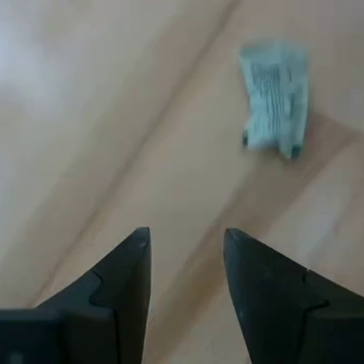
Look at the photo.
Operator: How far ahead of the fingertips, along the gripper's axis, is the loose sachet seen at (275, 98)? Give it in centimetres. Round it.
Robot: 7 centimetres
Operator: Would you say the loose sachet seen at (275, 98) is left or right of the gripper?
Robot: right
